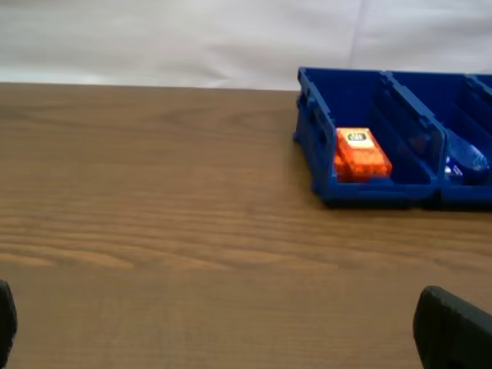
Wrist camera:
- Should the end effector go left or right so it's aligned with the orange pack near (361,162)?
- right
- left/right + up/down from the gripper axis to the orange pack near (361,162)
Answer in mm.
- 124 mm to the right, 98 mm down
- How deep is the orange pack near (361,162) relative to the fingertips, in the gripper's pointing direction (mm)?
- 273 mm
